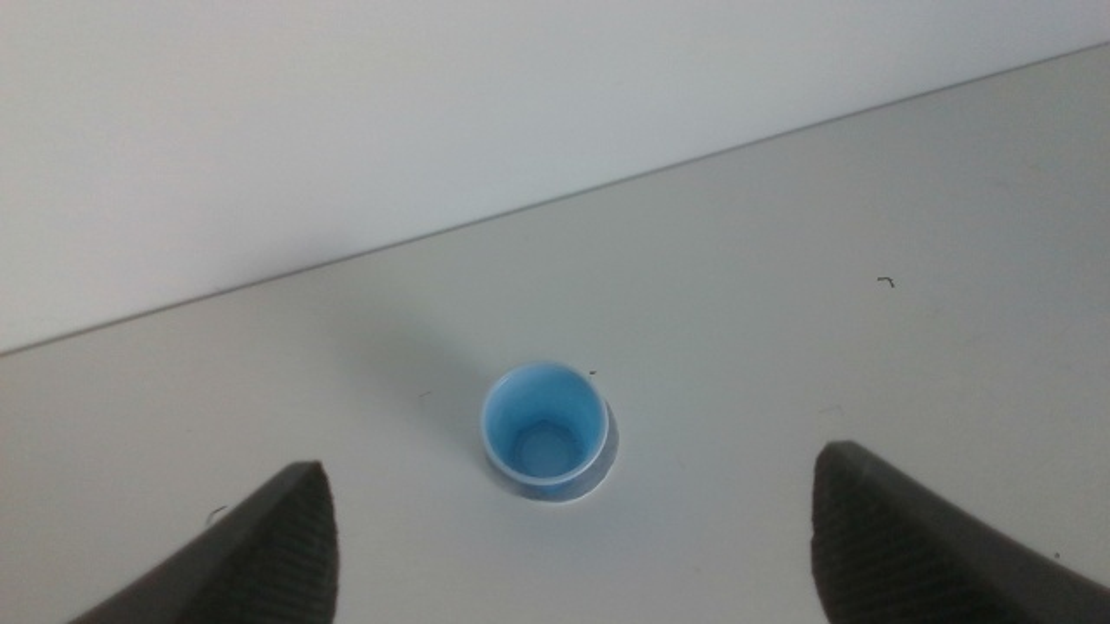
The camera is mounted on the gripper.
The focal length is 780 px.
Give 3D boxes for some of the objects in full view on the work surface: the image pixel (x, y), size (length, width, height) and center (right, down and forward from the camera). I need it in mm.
- blue plastic cup: [550, 434]; [71, 70, 77]; [-6, 78, 480] mm

